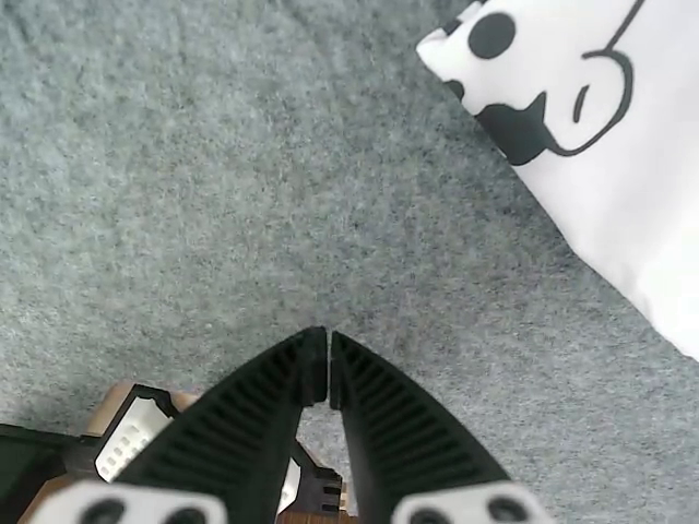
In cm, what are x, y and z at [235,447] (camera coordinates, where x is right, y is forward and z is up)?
(-2.3, 9.0, -3.3)

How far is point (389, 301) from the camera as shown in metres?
0.212

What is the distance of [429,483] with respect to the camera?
0.081 meters

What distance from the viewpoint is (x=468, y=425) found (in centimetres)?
24.7

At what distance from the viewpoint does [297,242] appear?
201 mm

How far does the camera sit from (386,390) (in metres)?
0.106

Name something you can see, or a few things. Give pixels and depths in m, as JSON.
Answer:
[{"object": "white printed shirt", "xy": [613, 164], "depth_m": 0.140}]

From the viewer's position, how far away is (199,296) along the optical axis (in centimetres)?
22.0

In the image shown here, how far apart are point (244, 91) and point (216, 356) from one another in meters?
0.127

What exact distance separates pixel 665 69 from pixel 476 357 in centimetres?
13.7

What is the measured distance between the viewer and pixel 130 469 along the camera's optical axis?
0.266 ft

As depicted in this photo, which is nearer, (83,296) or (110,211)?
(110,211)

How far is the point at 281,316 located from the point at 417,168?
9.2 centimetres

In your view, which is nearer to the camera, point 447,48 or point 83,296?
point 447,48

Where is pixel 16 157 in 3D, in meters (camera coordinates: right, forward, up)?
(-0.134, 0.193, 0.041)

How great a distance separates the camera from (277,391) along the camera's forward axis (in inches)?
4.19

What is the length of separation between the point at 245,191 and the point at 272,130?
0.090 ft
